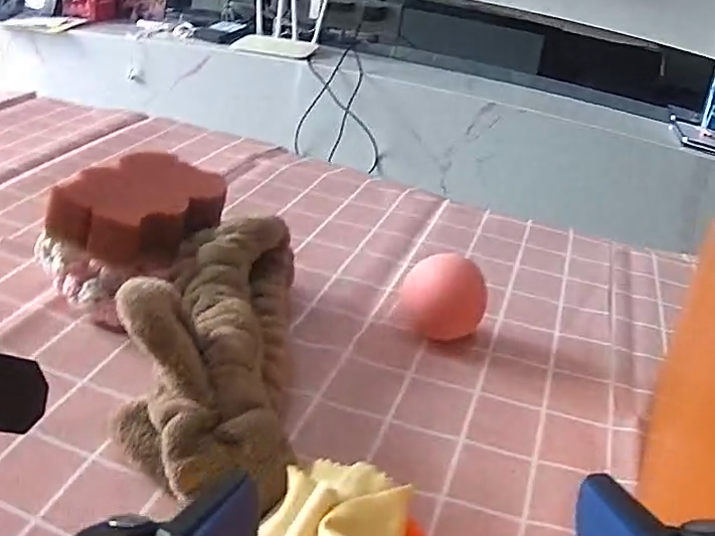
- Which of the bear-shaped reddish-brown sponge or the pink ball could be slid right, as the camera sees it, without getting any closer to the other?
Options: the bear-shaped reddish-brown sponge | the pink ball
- the pink ball
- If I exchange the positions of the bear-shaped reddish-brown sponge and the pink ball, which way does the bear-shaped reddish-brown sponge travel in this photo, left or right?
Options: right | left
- right
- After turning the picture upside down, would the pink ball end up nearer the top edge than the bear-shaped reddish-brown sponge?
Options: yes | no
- yes
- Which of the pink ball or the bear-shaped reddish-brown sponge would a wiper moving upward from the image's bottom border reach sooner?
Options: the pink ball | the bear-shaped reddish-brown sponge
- the pink ball
